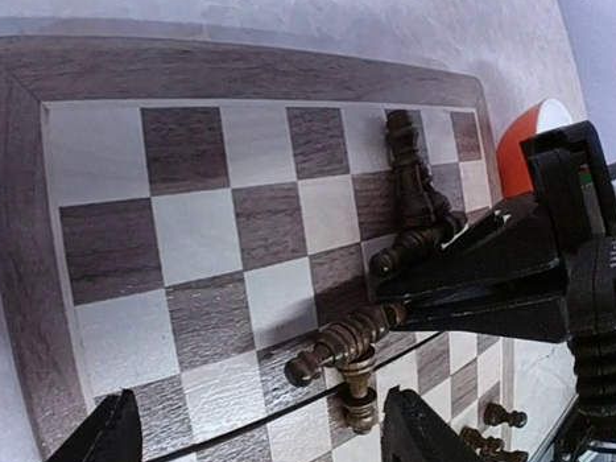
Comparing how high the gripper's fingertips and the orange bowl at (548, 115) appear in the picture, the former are lower.
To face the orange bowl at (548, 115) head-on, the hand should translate 21.4 cm to the right and 0.5 cm up.
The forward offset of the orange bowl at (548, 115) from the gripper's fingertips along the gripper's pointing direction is 22.2 cm.
